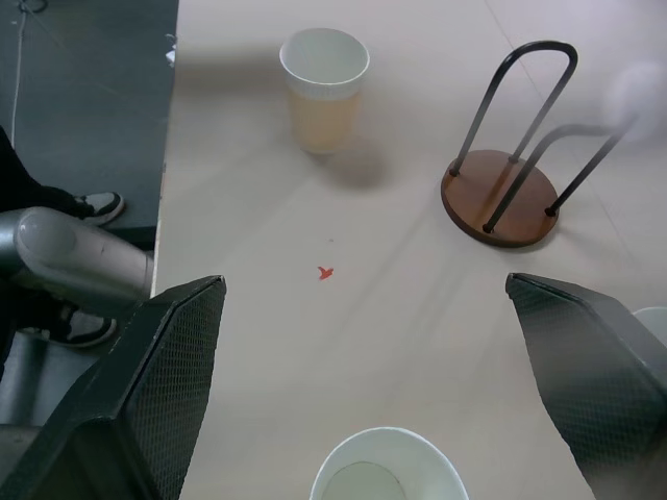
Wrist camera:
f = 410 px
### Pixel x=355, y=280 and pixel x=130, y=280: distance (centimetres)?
About 31.8 centimetres.

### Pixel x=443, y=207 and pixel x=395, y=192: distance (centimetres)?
About 4.4 centimetres.

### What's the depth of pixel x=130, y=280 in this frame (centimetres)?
About 49.7 centimetres.

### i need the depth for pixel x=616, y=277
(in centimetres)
About 33.0 centimetres.

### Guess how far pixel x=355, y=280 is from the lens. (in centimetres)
About 31.5 centimetres.

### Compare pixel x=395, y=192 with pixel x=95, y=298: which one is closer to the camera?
Pixel x=395, y=192.

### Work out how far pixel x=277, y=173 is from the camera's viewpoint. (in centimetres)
About 36.3 centimetres.

